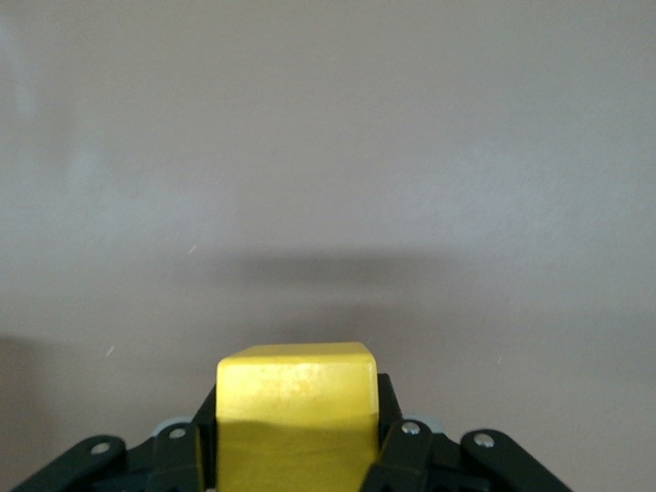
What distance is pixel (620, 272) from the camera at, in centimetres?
31.5
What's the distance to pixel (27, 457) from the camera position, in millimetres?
464
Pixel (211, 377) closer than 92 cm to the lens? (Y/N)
Y
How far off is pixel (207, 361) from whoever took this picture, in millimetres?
405
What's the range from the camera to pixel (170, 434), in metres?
0.113
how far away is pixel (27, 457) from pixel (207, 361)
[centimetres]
27.2
